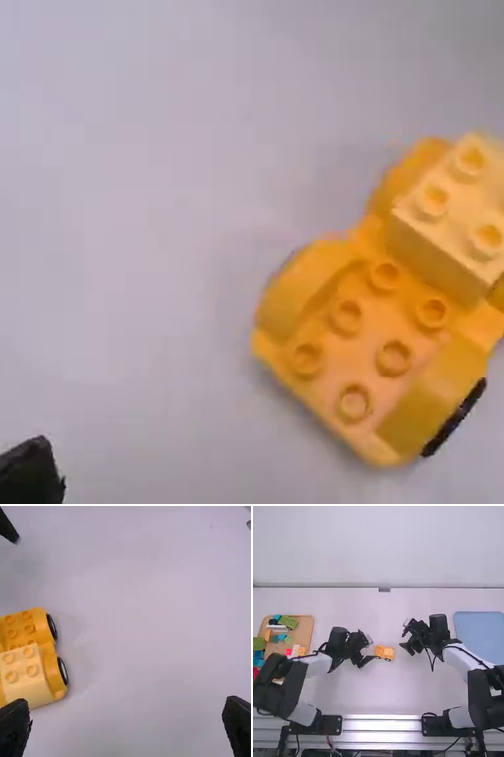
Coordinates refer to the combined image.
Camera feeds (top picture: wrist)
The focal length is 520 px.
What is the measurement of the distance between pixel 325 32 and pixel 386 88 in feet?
0.13

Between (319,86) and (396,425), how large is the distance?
13.9 centimetres

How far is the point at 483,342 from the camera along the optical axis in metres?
0.13

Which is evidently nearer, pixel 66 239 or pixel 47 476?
pixel 47 476

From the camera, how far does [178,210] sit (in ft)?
0.62

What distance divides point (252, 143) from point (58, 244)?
0.258ft

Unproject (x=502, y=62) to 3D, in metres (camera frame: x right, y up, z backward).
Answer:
(0.103, 0.078, -0.205)

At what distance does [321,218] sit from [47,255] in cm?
9.6

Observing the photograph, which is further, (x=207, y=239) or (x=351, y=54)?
(x=351, y=54)

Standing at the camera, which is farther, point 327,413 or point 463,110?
point 463,110

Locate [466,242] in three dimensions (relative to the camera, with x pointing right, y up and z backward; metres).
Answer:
(0.055, 0.003, -0.127)

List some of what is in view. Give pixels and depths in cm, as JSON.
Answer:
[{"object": "paler yellow block", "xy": [482, 207], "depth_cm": 13.2}, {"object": "chassis", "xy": [356, 352], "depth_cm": 13.5}]

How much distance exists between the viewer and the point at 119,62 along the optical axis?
22.6 centimetres

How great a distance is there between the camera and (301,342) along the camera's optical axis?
0.14m

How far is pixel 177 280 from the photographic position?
0.574ft

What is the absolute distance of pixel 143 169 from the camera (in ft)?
0.65

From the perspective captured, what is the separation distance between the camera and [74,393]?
0.16 m

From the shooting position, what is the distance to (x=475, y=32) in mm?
214
